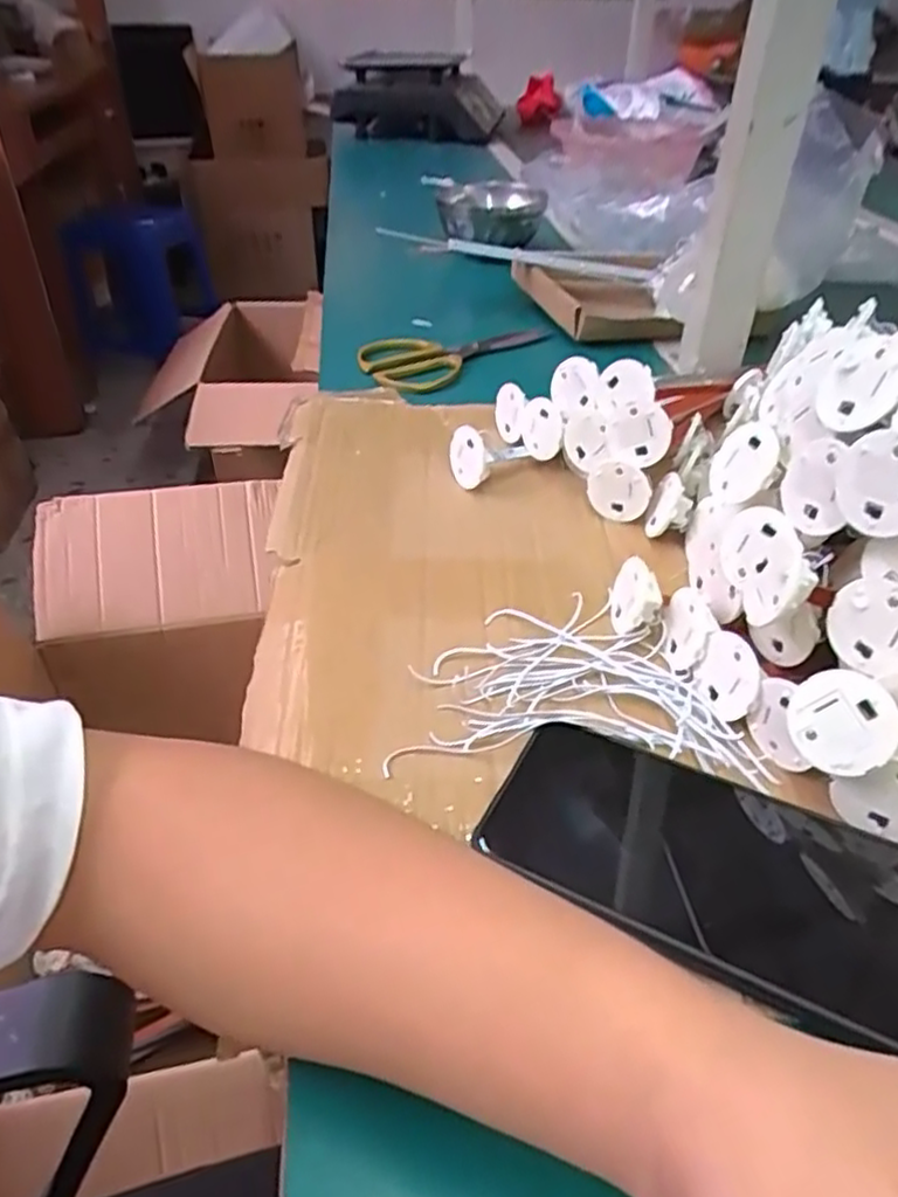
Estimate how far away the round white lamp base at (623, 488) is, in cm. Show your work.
Opposite edges: (586, 492), (652, 492)
Real size across the view ≈ 4.0 cm
Size in pixels = 652 − 586 = 66 px
Focal length ≈ 770 px
Distance from the camera = focal length × real size ÷ size in pixels = 770 × 4.0 ÷ 66 = 46.7 cm
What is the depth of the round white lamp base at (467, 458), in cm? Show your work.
Opposite edges: (468, 425), (468, 491)
Real size across the view ≈ 4.2 cm
Size in pixels = 491 − 425 = 66 px
Distance from the camera = focal length × real size ÷ size in pixels = 770 × 4.2 ÷ 66 = 49.0 cm
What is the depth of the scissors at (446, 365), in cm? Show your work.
Opposite edges: (358, 350), (546, 340)
Real size across the view ≈ 16.7 cm
Size in pixels = √((546 − 358)² + (350 − 340)²) = 188 px
Distance from the camera = focal length × real size ÷ size in pixels = 770 × 16.7 ÷ 188 = 68.4 cm
